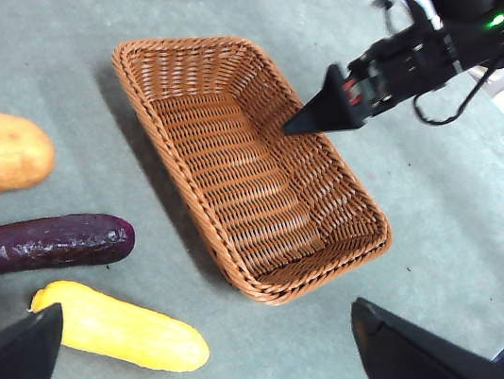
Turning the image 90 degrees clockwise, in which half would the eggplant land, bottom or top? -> top
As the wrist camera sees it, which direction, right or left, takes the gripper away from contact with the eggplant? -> right
